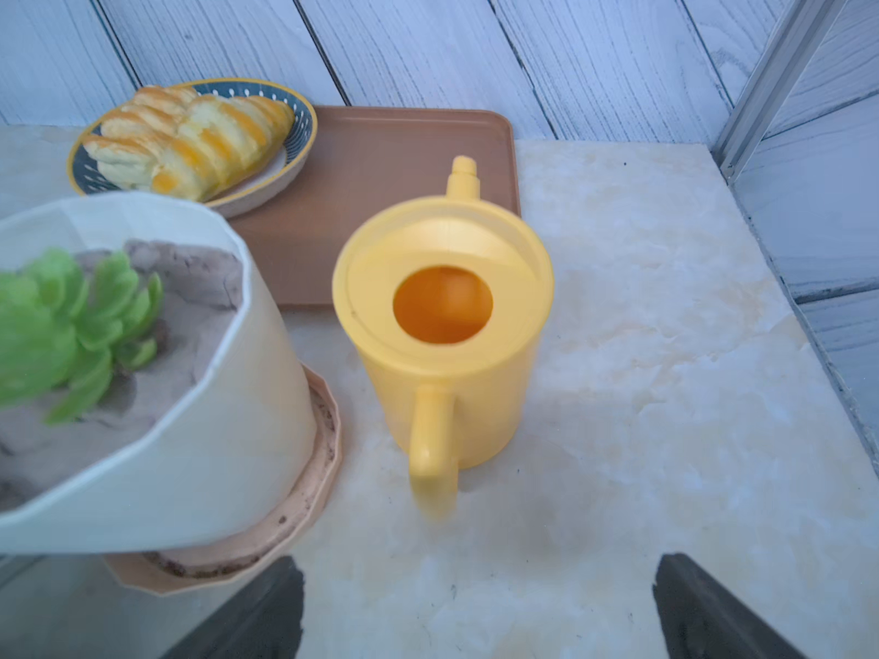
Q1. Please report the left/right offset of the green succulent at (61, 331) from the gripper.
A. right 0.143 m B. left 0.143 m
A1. B.

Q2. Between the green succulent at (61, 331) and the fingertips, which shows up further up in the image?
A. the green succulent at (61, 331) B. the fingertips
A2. A.

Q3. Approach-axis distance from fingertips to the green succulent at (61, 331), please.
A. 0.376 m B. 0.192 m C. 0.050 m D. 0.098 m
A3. C.

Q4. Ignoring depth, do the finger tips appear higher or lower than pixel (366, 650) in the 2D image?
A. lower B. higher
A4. B.

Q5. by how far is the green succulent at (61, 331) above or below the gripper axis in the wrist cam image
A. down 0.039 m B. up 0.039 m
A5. B.

